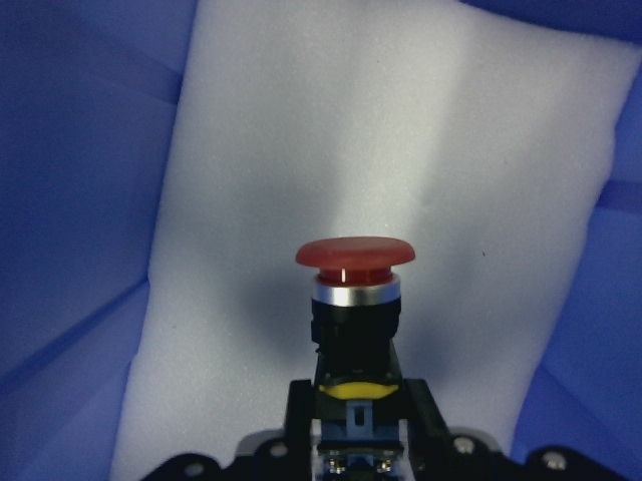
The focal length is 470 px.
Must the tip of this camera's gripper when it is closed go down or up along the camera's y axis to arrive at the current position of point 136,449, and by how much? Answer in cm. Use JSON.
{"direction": "down", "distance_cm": 3.3}

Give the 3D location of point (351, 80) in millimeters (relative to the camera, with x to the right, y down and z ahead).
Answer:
(11, -60, 176)

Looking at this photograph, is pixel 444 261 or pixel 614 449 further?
pixel 444 261

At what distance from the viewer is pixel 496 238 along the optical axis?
19.0cm

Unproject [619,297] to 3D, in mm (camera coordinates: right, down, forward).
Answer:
(107, 20, 167)

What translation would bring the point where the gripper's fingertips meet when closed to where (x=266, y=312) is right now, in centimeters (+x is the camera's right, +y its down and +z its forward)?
(-3.5, -2.8, 3.2)

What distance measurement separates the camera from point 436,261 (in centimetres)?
19.1

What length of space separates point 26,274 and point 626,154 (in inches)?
8.00

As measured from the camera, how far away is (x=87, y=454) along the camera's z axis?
17.4cm

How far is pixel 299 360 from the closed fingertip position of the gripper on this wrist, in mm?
43

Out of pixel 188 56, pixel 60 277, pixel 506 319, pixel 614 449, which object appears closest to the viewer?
pixel 60 277

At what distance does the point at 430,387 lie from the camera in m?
0.201

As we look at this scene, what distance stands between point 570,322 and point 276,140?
139mm

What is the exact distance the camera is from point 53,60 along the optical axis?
0.107 m

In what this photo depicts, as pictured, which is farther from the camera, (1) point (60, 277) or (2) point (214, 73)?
(2) point (214, 73)

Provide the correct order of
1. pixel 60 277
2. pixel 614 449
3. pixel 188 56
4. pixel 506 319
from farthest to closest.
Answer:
pixel 506 319
pixel 188 56
pixel 614 449
pixel 60 277

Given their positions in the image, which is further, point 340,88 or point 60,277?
point 340,88

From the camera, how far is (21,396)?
0.406 ft

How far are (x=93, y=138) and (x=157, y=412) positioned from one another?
122 millimetres

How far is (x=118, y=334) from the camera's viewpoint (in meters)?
0.176

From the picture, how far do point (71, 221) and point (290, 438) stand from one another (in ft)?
0.275

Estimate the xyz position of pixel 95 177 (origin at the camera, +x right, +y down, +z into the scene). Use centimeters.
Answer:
(-6.7, -1.8, 13.7)

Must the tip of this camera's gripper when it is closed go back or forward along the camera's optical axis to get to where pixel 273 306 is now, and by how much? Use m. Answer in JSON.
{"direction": "forward", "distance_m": 0.032}

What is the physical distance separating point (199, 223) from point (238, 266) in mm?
23

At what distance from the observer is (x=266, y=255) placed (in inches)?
7.40

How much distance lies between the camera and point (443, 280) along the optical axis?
193 mm

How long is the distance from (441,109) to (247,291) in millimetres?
105
